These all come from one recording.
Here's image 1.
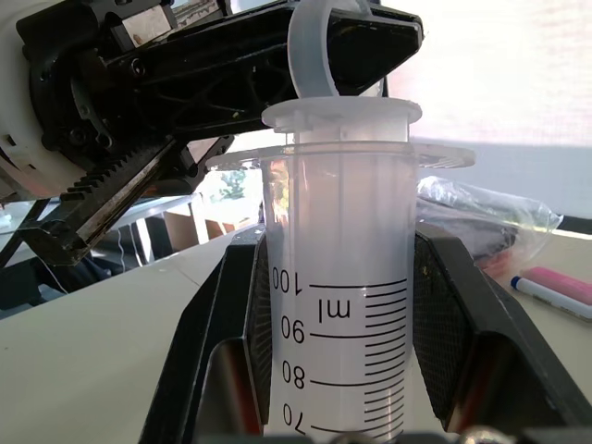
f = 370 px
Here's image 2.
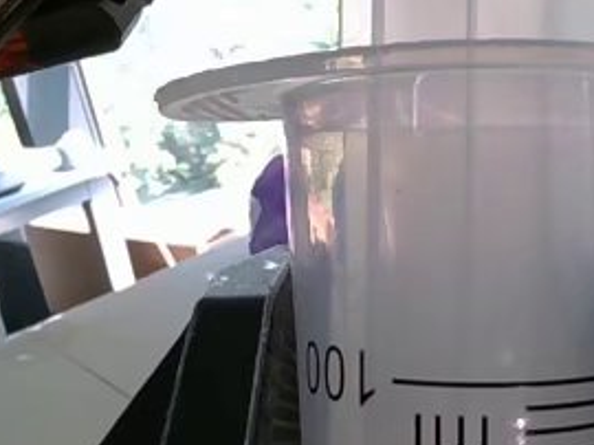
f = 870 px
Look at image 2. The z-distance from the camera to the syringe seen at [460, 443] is 74 millimetres.
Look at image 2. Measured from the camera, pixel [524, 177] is 74 millimetres away.
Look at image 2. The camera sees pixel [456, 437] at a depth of 74 millimetres.
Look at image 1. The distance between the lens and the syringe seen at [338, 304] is 76 millimetres.
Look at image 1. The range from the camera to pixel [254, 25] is 86 millimetres.
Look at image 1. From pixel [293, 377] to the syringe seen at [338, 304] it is 22 millimetres.
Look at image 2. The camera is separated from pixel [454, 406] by 74 millimetres.
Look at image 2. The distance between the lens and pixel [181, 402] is 70 millimetres.
